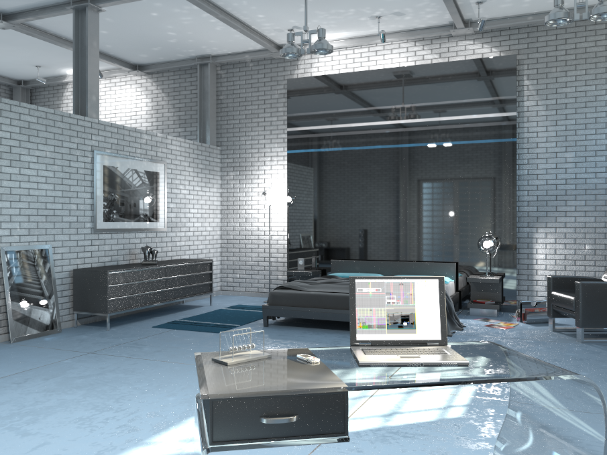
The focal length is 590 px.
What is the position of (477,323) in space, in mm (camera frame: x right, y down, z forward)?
(2092, 1163, 7219)

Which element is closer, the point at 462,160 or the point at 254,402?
the point at 254,402

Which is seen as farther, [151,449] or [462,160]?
[462,160]

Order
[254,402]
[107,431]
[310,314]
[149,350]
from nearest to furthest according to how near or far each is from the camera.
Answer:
1. [254,402]
2. [107,431]
3. [149,350]
4. [310,314]

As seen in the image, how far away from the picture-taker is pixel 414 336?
7.65 ft

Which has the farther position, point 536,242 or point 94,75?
point 536,242

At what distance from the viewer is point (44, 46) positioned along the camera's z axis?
927 centimetres

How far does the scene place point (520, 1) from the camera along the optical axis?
7.51 metres

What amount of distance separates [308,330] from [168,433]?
136 inches

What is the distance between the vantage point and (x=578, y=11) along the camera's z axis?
25.3 feet

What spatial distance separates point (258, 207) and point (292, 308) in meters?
3.28

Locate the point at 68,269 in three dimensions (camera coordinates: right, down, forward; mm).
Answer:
(-2738, 491, 6868)

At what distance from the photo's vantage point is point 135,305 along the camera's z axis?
7159 mm

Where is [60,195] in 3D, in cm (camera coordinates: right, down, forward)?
(-279, -37, 675)

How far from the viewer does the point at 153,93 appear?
10.6m

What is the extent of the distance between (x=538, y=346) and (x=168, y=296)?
4.49 m

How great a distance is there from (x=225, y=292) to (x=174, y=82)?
3.78 meters

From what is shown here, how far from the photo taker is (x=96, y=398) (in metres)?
4.11

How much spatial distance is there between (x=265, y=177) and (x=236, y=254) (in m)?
1.39

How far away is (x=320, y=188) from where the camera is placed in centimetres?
918

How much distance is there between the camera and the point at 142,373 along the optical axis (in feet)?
15.7

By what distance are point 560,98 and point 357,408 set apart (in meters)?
5.89

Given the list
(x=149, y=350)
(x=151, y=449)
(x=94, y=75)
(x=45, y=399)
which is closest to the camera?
(x=151, y=449)
